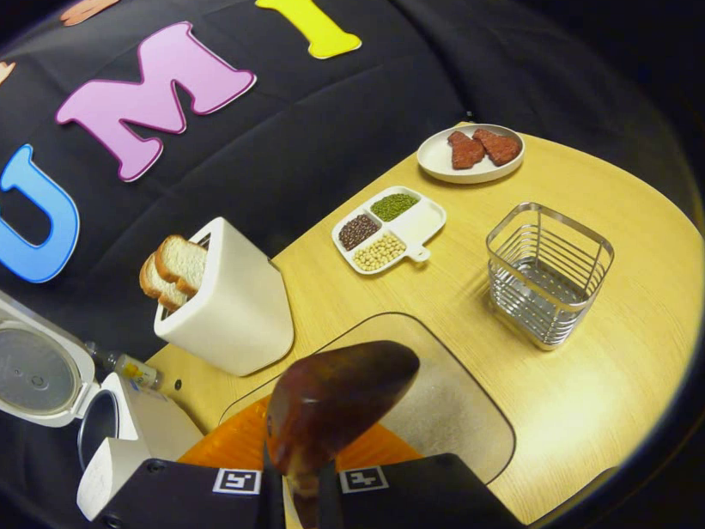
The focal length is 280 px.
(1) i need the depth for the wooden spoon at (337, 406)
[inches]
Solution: Around 2.3 inches
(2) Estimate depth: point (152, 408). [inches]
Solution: Around 9.1 inches
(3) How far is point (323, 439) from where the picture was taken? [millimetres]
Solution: Around 63 millimetres
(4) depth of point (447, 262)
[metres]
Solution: Around 0.329 metres
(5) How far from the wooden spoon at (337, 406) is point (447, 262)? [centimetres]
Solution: Around 29.9 centimetres
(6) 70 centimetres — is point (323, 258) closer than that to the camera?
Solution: Yep
